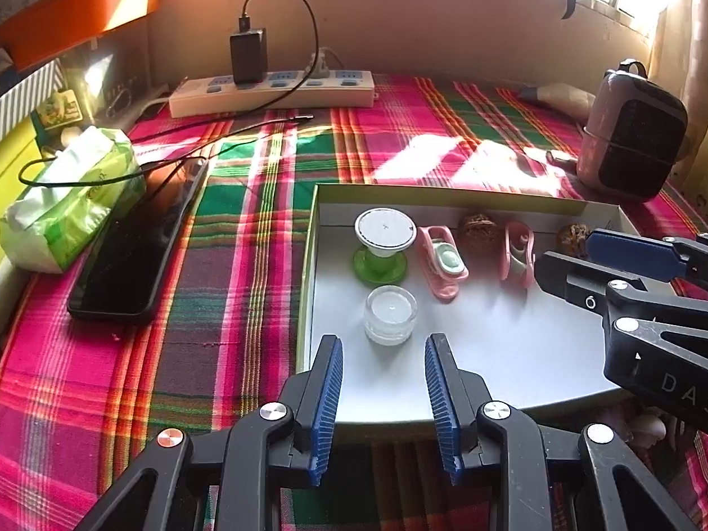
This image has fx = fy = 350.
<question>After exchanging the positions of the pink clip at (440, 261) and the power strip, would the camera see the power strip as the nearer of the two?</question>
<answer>yes</answer>
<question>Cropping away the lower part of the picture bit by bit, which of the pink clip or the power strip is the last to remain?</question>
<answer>the power strip</answer>
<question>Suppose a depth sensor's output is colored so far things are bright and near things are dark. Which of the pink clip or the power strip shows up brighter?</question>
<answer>the power strip</answer>
